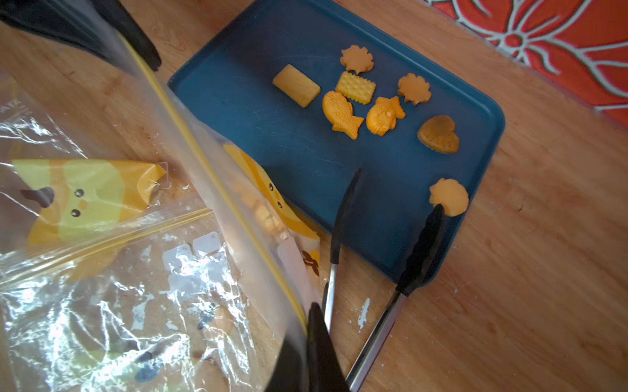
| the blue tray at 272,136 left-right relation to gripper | Left. |
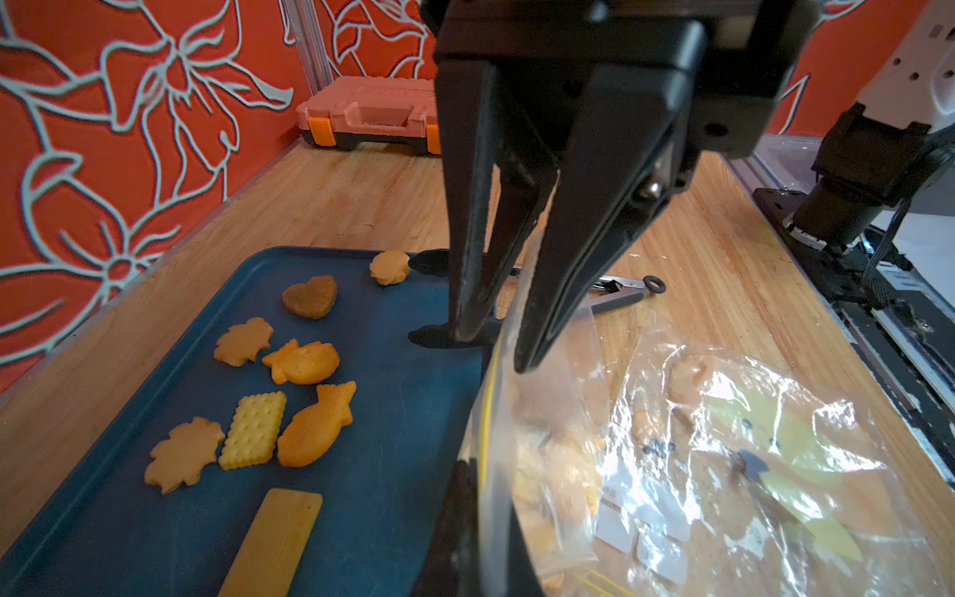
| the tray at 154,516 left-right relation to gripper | Left. |
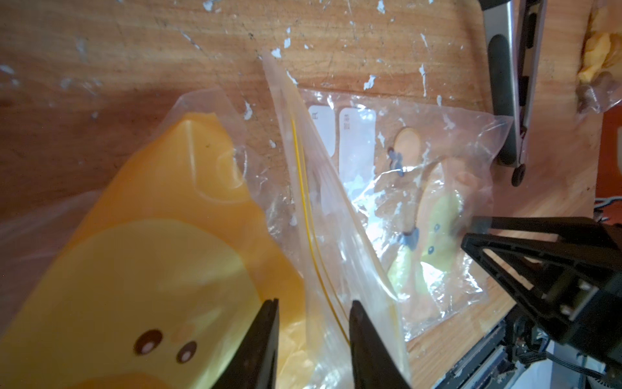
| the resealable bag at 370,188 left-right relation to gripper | Right. |
